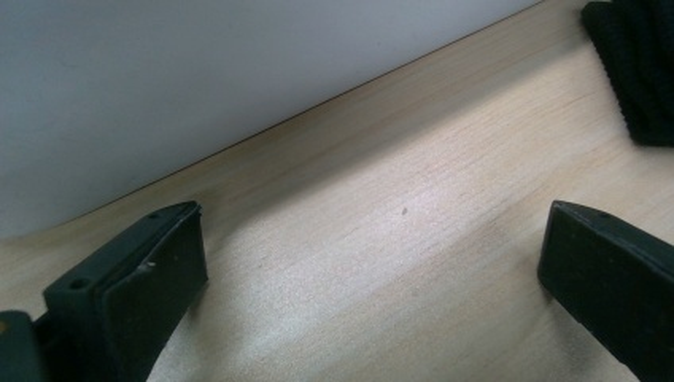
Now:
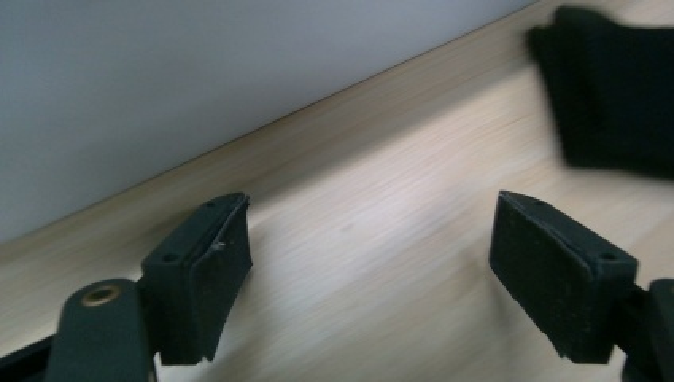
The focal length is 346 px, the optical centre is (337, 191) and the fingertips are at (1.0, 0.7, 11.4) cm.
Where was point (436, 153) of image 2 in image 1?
[492, 135]
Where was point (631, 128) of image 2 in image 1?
out of view
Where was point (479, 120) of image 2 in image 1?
[539, 98]
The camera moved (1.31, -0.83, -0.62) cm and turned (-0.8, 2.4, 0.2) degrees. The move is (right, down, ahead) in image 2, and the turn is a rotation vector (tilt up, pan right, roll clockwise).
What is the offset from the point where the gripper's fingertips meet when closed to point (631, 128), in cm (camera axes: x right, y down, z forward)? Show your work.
In image 1: out of view, so can't triangulate
Estimated depth ≈ 13.1 cm
Right of the camera ≈ 11.3 cm
Down from the camera ≈ -2.4 cm
From the fingertips = (right, down, depth) - fingertips = (11.3, -2.4, 13.1) - (1.0, 0.7, 11.4) = (10.3, -3.1, 1.7) cm
If I closed now, would that point be between the fingertips? no
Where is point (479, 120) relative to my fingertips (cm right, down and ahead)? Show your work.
In image 1: (539, 98)
Lens distortion: small
Without the rotation = (539, 98) rotated by (0.8, -2.4, -0.2) degrees = (520, 94)
Parallax in x = 520 - 479 = 41 px
Pixels from centre = 520 - 337 = 183 px
Depth = (focal length · move right - pixels from centre · move ahead) / parallax = (346 · 1.31 - 183 · (-0.62)) / 41 = (453.26 - (-113.46)) / 41 = 566.72 / 41 = 13.8 cm
Right of the camera = (x - centre x) · depth / focal length = (479 - 337) · 13.8 / 346 = 5.7 cm
Down from the camera = (y - centre y) · depth / focal length = (120 - 191) · 13.8 / 346 = -2.8 cm
From the fingertips = (right, down, depth) - fingertips = (5.7, -2.8, 13.8) - (1.0, 0.7, 11.4) = (4.7, -3.5, 2.4) cm
If I closed now, would that point be between the fingertips? no
